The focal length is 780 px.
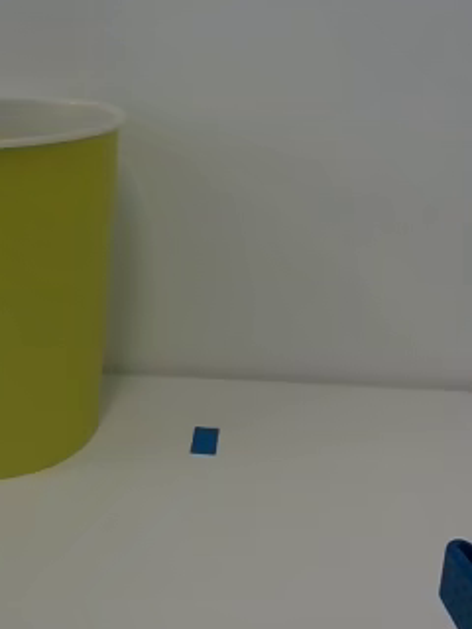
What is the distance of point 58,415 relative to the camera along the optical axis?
20.38 inches

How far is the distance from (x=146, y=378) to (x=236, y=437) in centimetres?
12.0

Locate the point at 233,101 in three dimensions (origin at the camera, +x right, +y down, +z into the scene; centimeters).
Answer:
(-0.3, -16.0, 59.4)

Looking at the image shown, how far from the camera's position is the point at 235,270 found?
643 millimetres

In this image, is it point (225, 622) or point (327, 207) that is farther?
point (327, 207)

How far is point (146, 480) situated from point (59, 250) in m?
0.168

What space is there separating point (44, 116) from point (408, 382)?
37.3 cm

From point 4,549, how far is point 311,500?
20.0cm

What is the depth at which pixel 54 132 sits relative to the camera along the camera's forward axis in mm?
579

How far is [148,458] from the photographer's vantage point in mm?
546

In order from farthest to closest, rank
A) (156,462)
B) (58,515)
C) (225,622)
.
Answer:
(156,462) > (58,515) > (225,622)

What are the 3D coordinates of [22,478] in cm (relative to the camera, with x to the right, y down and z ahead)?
(-14.5, 11.2, 51.1)

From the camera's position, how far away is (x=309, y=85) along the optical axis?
0.590 m

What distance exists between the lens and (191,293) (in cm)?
65.0

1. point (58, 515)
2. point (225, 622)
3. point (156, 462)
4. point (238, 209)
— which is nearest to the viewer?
point (225, 622)

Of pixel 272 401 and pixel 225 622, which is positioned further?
pixel 272 401

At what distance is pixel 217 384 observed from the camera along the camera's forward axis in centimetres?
66.1

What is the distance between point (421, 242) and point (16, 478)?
36.2cm

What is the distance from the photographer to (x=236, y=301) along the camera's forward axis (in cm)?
65.3

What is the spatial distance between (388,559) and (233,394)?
221mm

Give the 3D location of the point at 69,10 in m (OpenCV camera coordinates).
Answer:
(-0.122, -0.223, 0.567)

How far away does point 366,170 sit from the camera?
2.015ft

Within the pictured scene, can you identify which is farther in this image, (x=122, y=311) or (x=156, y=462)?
(x=122, y=311)
